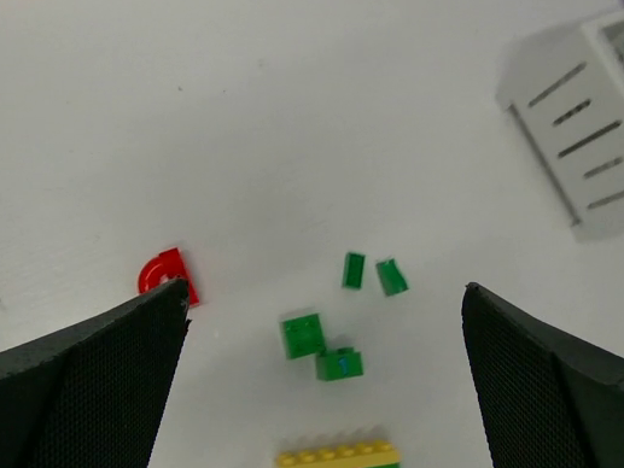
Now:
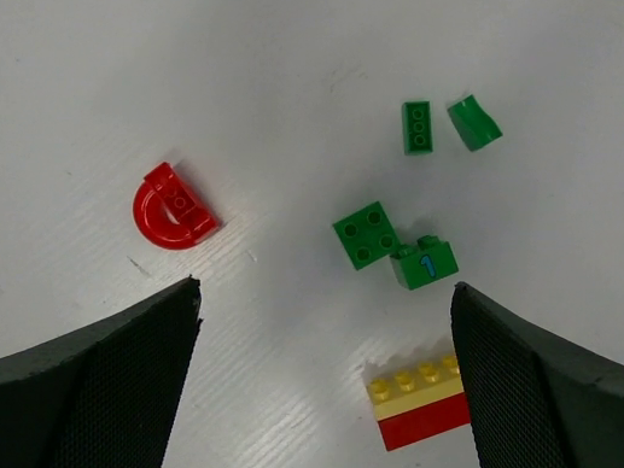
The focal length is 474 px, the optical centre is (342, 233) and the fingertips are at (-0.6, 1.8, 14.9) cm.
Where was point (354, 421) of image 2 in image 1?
out of view
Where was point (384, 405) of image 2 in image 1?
out of view
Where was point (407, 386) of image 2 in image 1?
[309, 458]
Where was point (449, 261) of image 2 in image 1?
[358, 366]
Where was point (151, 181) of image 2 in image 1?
[162, 257]
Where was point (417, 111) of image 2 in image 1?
[355, 259]
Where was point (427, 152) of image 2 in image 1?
[357, 289]
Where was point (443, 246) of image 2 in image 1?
[356, 354]
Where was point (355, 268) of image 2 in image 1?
[289, 357]
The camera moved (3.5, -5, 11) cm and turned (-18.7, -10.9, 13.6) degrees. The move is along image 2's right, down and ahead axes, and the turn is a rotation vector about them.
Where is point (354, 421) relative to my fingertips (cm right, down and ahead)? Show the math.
In image 1: out of view, so can't triangulate
Estimated depth ≈ 30.4 cm
Right of the camera = (x - centre x) × depth / focal length = (354 - 342) × 30.4 / 474 = 0.8 cm
Down from the camera = (y - centre y) × depth / focal length = (421 - 233) × 30.4 / 474 = 12.1 cm
From the fingertips = (right, down, depth) - fingertips = (0.8, 12.1, 30.4) - (-0.6, 1.8, 14.9) = (1.4, 10.3, 15.5) cm
Between the fingers? no
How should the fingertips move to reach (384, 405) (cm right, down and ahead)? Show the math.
In image 1: out of view, so can't triangulate
Estimated depth ≈ 27.4 cm
Right of the camera = (x - centre x) × depth / focal length = (384 - 342) × 27.4 / 474 = 2.4 cm
Down from the camera = (y - centre y) × depth / focal length = (405 - 233) × 27.4 / 474 = 9.9 cm
From the fingertips = (right, down, depth) - fingertips = (2.4, 9.9, 27.4) - (-0.6, 1.8, 14.9) = (3.0, 8.1, 12.5) cm
Between the fingers? no
